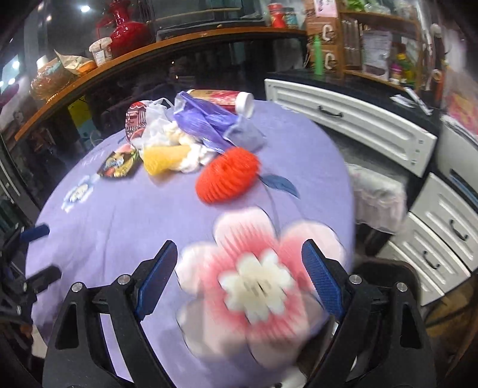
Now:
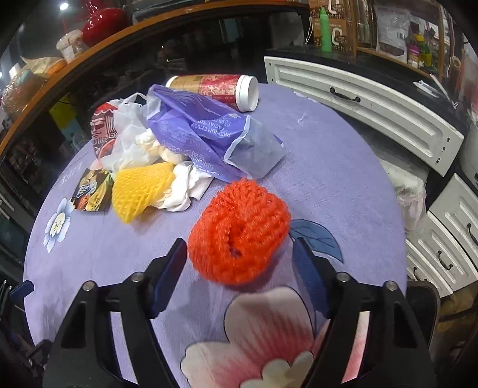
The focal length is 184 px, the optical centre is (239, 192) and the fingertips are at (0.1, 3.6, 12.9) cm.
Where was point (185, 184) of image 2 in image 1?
[197, 154]
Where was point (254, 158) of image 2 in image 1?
[243, 139]
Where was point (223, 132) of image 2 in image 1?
[225, 121]
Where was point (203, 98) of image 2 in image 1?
[213, 104]
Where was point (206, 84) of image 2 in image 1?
[215, 96]
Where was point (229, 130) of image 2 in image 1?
[228, 120]
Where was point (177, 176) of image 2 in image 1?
[192, 149]
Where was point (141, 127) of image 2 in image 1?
[166, 120]
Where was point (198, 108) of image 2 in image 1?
[210, 109]
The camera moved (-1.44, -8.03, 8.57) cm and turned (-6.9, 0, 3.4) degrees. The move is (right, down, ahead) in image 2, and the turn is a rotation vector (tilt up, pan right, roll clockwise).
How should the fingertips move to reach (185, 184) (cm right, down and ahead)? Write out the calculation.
Same point in image 1: (197, 154)
Lens distortion: small
Without the rotation = (197, 154) rotated by (6.9, 0, -3.4) degrees = (193, 133)
Parallax in y = 133 - 184 = -51 px
Pixels from centre = 133 - 192 = -59 px
Depth = (focal length · move down - pixels from centre · move ahead) / parallax = (184 · (-8.03) - (-59) · 8.57) / (-51) = (-1477.52 - (-505.63)) / (-51) = -971.89 / (-51) = 19.1 cm
Right of the camera = (x - centre x) · depth / focal length = (185 - 239) · 19.1 / 184 = -5.6 cm
Down from the camera = (y - centre y) · depth / focal length = (184 - 192) · 19.1 / 184 = -0.8 cm
Offset = (right, down, depth) - fingertips = (-5.6, -0.8, 19.1) - (0.1, 3.6, 12.9) = (-5.7, -4.4, 6.2) cm
Would closing now pinch that exact spot? no
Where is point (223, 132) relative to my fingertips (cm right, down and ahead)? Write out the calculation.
Same point in image 1: (225, 121)
Lens distortion: too large to triangulate
Estimated depth ≈ 15.9 cm
Right of the camera ≈ -1.4 cm
Down from the camera ≈ -5.5 cm
Offset = (right, down, depth) - fingertips = (-1.4, -5.5, 15.9) - (0.1, 3.6, 12.9) = (-1.5, -9.1, 3.0) cm
Would closing now pinch that exact spot? no
